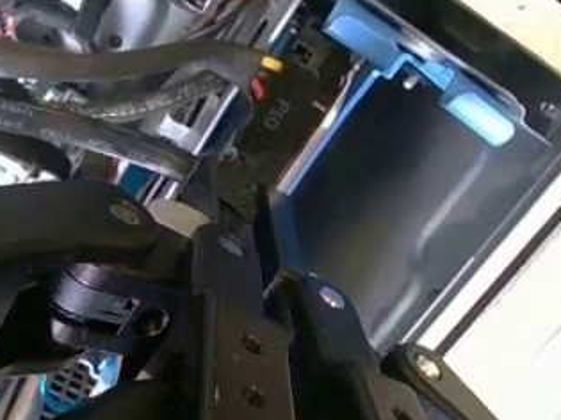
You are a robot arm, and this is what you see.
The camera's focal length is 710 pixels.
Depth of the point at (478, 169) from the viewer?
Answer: 7.9 in
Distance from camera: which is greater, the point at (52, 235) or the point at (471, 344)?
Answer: the point at (471, 344)
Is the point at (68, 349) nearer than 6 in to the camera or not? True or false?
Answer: true
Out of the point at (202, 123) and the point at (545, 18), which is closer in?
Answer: the point at (545, 18)
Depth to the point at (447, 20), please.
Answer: 5.9 in
